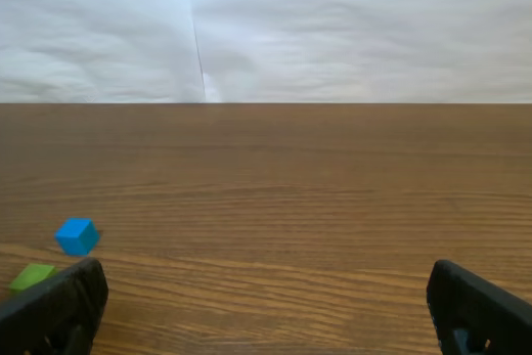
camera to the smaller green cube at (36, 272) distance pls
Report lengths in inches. 11.4
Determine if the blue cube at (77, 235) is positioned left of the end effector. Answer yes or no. Yes
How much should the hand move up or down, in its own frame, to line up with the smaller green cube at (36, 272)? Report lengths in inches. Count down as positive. 5.4
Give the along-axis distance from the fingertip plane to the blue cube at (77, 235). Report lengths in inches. 7.3
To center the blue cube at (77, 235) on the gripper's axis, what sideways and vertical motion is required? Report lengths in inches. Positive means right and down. (-7.5, 5.4)
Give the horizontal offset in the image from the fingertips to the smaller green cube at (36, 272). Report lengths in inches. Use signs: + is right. -7.9
